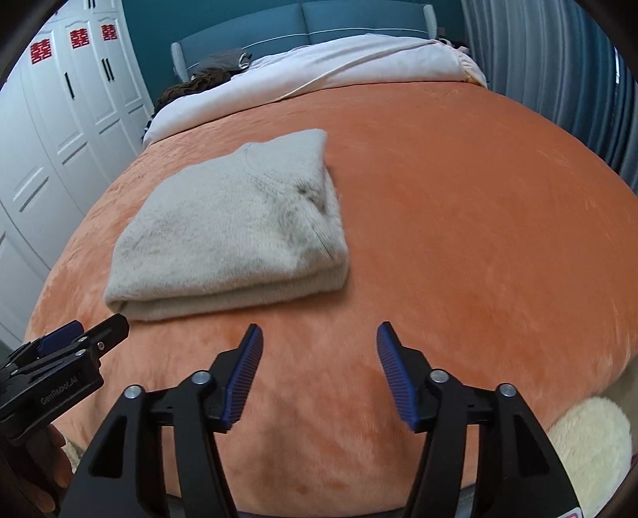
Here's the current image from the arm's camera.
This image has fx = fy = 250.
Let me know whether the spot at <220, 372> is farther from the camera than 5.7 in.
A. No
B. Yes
A.
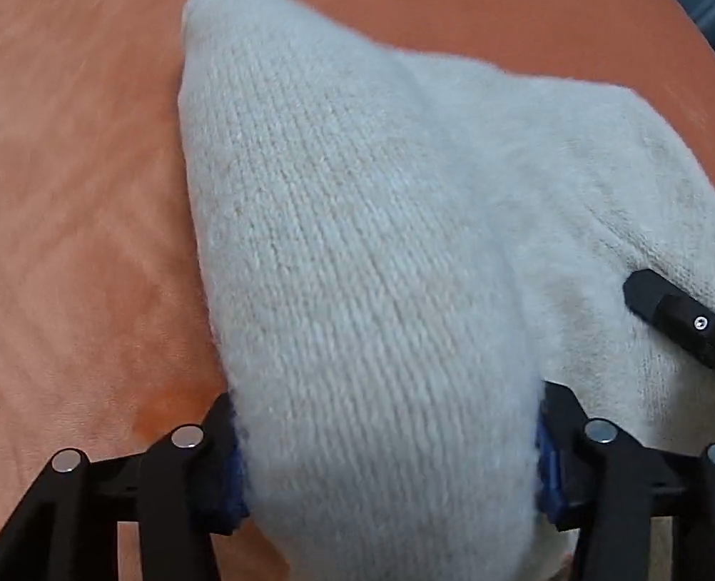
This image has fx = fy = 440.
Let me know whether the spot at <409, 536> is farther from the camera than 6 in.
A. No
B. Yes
A.
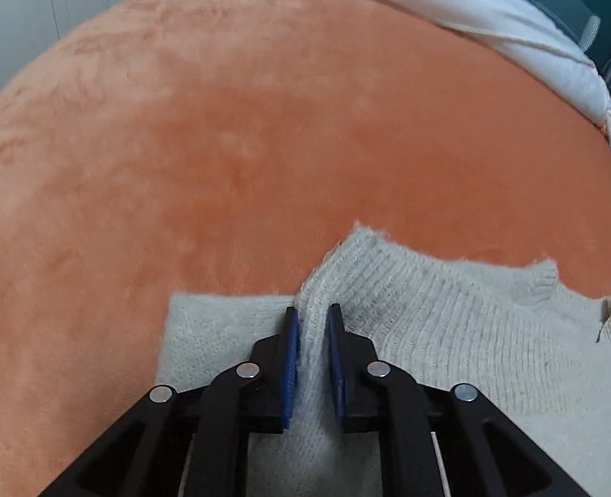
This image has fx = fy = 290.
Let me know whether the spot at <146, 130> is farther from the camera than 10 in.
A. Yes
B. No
B.
